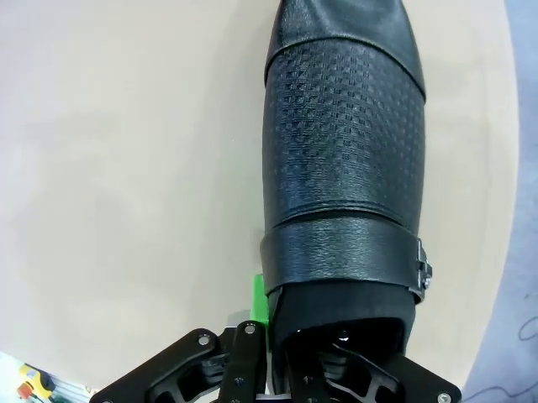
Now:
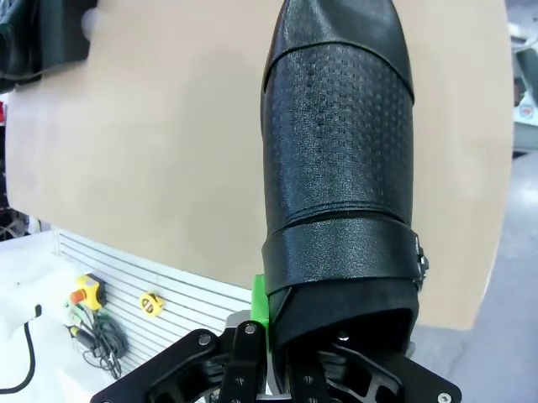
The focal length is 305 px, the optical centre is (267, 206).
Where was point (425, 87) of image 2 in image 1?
hidden
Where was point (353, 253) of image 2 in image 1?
moved
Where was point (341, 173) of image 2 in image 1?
moved
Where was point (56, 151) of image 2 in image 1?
out of view
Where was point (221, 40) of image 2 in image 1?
[33, 103]
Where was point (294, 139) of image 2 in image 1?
moved
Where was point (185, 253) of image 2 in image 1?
[96, 379]
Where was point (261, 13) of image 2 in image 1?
[74, 44]
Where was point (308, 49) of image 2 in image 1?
moved
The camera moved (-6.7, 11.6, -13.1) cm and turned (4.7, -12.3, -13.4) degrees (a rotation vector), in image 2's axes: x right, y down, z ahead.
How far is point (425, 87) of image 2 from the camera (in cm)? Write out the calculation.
Same point in image 1: hidden, so can't triangulate
Depth ≈ 28.4 cm
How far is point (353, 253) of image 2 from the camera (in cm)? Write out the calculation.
Same point in image 1: it moved, so can't triangulate
Depth ≈ 9.1 cm
